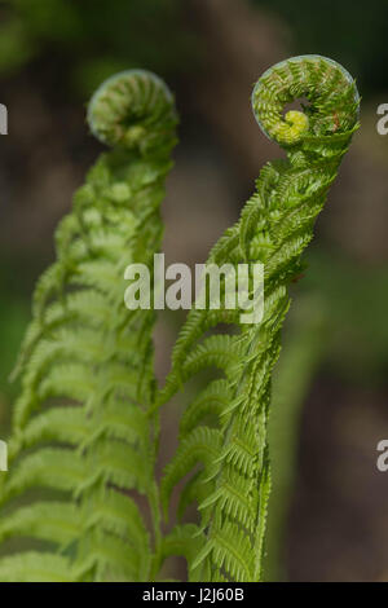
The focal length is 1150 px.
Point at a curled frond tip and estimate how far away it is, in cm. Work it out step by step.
Location: (312, 88)
Edges: (252, 106), (357, 93)
Apparent size = sqrt((357 - 252)^2 + (106 - 93)^2) = 106 px
Actual size ≈ 3.6 cm
Distance = focal length * actual size / apparent size = 1150 * 3.6 / 106 = 39.1 cm
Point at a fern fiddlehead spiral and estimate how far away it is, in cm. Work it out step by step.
Location: (255, 343)
Edges: (197, 576), (313, 56)
Apparent size = sqrt((313 - 197)^2 + (576 - 56)^2) = 533 px
Actual size ≈ 19.3 cm
Distance = focal length * actual size / apparent size = 1150 * 19.3 / 533 = 41.6 cm
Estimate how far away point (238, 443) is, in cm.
42.4
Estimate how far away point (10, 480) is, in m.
0.55
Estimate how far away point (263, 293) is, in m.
0.41
